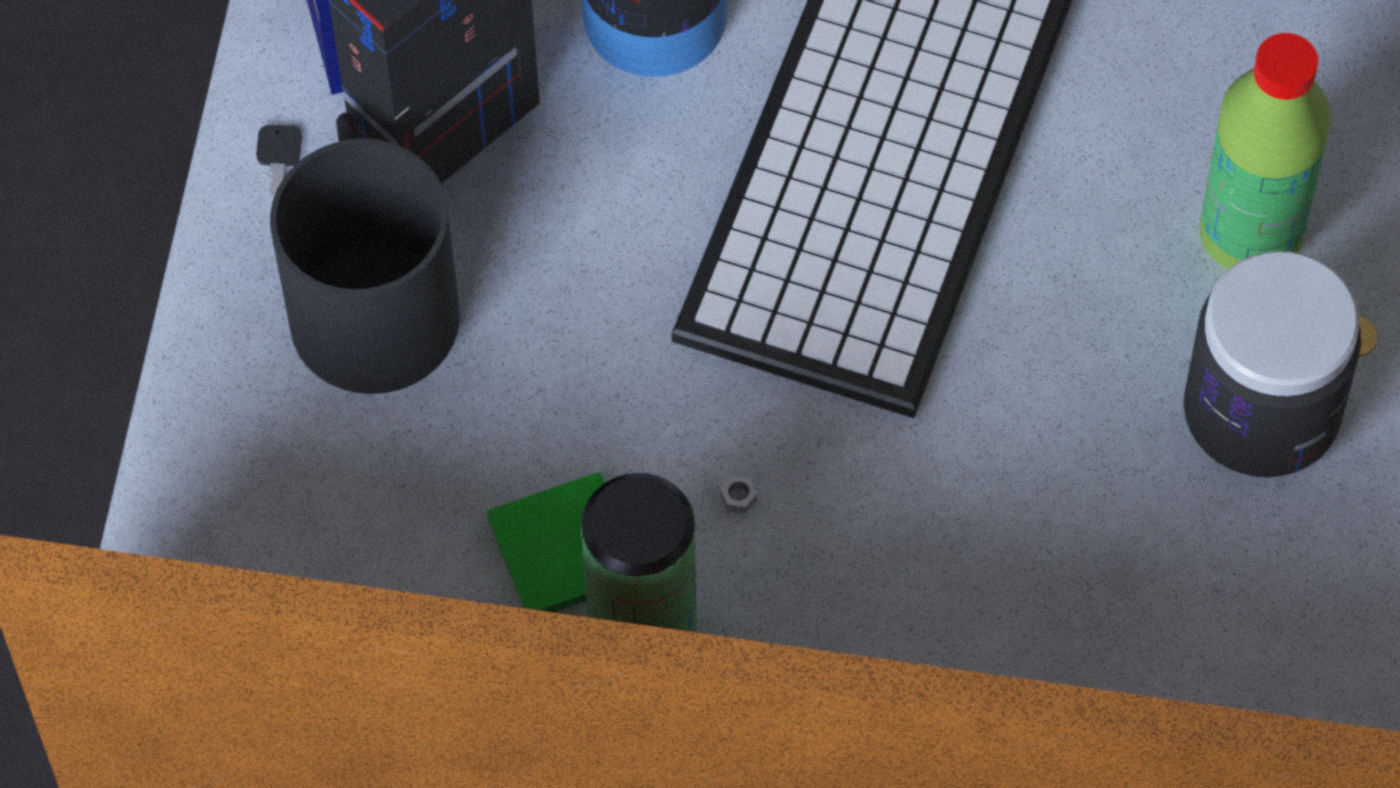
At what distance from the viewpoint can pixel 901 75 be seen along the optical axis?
236.6cm

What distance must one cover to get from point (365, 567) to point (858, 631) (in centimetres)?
24.7

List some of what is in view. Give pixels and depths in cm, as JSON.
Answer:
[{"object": "tile", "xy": [546, 543], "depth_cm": 225.4}, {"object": "bottle", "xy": [1266, 154], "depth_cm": 222.0}]

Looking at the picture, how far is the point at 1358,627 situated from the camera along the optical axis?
2.240 m

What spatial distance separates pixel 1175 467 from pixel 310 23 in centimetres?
51.5

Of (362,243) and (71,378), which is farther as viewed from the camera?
(71,378)

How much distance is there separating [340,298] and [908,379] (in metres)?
0.292

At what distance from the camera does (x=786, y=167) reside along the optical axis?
233.9cm

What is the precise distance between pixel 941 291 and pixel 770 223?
0.312ft

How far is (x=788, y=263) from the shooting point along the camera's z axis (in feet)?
7.593

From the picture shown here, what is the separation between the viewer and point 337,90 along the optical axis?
2377 mm

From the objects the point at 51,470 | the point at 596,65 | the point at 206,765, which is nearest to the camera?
the point at 206,765

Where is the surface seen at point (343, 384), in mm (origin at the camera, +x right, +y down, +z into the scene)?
(-180, -5, 2298)

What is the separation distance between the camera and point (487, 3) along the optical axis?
225.0cm

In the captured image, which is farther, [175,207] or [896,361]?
[175,207]

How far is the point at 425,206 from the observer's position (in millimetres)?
2274

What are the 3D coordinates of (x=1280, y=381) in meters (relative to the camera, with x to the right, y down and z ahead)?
(0.279, -0.006, 2.186)

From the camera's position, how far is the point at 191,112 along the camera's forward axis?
11.225ft
